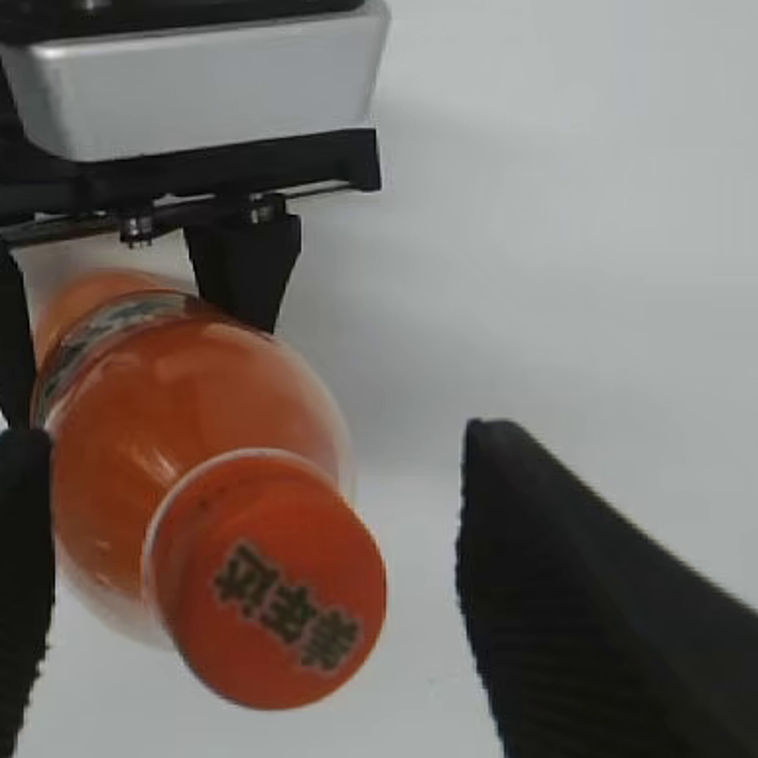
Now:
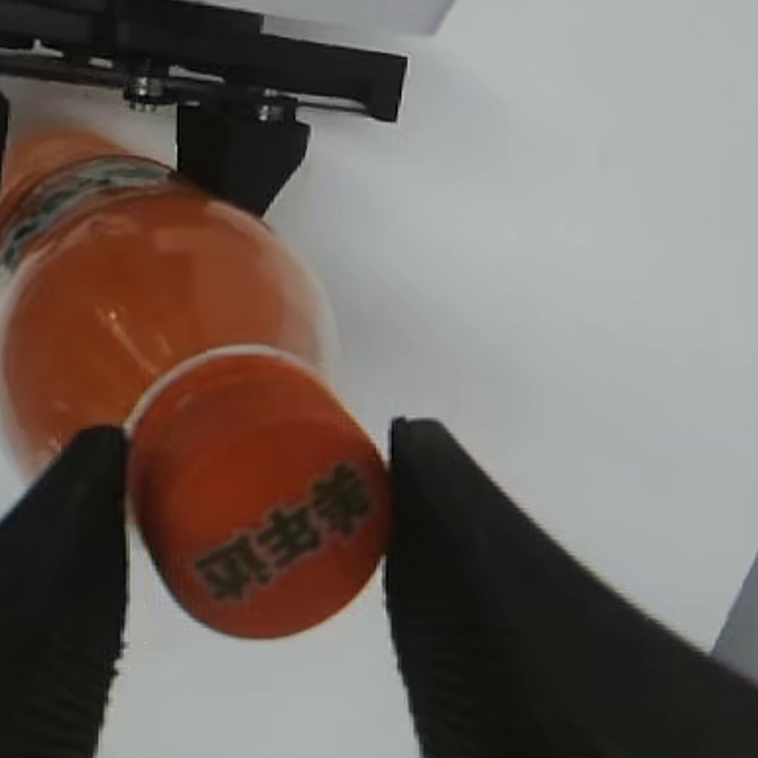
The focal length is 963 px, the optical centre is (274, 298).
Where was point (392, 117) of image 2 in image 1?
[376, 184]
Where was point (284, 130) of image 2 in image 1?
[276, 227]
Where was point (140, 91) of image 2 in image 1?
[133, 232]
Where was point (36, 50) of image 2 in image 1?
[38, 218]
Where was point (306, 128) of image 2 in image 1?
[297, 219]
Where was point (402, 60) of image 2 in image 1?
[370, 131]
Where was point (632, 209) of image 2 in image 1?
[652, 194]
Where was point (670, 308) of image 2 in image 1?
[721, 277]
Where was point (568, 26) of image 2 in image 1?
[533, 43]
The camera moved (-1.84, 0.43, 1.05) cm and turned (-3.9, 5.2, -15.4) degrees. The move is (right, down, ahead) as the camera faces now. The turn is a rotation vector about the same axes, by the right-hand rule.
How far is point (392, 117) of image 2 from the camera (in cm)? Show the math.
Match in image 1: (376, 184)
Lens distortion: small
With the camera's turn undone = (376, 184) rotated by (3.9, -5.2, 15.4) degrees = (325, 138)
Disparity in x = 325 − 392 = -67 px
Pixels from centre = 325 − 274 = 51 px
Depth = (focal length × move right − pixels from centre × move ahead) / disparity = (963 × (-1.84) − 51 × 1.05) / (-67) = (-1771.92 − 53.55) / (-67) = -1825.47 / (-67) = 27.2 cm
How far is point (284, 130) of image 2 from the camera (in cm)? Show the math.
Match in image 1: (276, 227)
Lens distortion: small
With the camera's turn undone = (276, 227) rotated by (3.9, -5.2, 15.4) degrees = (217, 152)
Disparity in x = 217 − 284 = -67 px
Pixels from centre = 217 − 274 = -57 px
Depth = (focal length × move right − pixels from centre × move ahead) / disparity = (963 × (-1.84) − (-57) × 1.05) / (-67) = (-1771.92 − (-59.85)) / (-67) = -1712.07 / (-67) = 25.6 cm
